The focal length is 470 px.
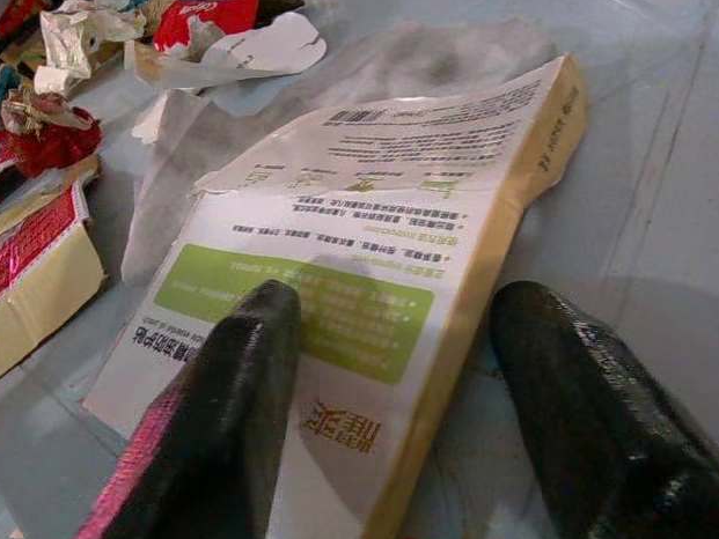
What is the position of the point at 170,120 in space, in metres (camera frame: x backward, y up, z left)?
(-0.201, 0.064, 0.081)

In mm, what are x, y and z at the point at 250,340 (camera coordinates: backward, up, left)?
(-82, -12, 19)

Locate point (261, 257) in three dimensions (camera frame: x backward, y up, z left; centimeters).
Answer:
(-12.7, 0.3, 2.7)

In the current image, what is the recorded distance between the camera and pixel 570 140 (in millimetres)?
126

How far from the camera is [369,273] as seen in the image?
10.8cm

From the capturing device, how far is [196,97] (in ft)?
0.68

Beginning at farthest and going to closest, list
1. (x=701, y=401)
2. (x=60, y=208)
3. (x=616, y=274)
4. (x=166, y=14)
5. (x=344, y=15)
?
(x=166, y=14)
(x=344, y=15)
(x=60, y=208)
(x=616, y=274)
(x=701, y=401)

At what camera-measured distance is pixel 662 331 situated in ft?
0.29

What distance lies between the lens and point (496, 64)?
16.8 centimetres

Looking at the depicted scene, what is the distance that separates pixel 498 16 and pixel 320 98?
0.08 meters

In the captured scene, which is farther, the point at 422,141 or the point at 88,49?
the point at 88,49

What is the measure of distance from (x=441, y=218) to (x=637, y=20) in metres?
0.12

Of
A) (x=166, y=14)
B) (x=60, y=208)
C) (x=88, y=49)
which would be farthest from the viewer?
(x=88, y=49)

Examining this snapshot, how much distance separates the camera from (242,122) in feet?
0.70

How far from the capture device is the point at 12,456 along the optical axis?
15.1 cm

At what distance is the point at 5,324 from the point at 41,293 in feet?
0.06

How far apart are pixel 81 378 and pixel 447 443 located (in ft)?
0.44

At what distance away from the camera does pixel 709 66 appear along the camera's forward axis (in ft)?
0.43

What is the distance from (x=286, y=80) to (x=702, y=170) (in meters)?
0.20

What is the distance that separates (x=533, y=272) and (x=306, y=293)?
0.05 metres

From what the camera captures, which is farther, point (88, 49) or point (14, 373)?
point (88, 49)

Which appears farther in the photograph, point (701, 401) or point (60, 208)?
point (60, 208)

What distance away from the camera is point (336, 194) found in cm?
12.8
